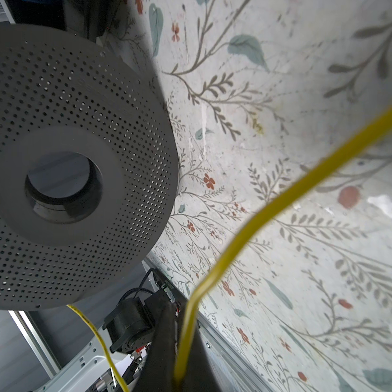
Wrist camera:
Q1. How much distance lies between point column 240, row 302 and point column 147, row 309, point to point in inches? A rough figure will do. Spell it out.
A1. Twelve inches.

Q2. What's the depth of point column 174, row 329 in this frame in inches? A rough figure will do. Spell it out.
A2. Three inches.

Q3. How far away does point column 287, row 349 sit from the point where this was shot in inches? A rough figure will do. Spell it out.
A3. Eight inches.

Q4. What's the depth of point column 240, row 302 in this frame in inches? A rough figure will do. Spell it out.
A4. Nine inches.

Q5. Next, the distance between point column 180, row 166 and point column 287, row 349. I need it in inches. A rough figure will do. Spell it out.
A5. Seven inches.

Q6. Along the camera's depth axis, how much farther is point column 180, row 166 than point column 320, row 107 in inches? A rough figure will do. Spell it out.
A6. Five inches.

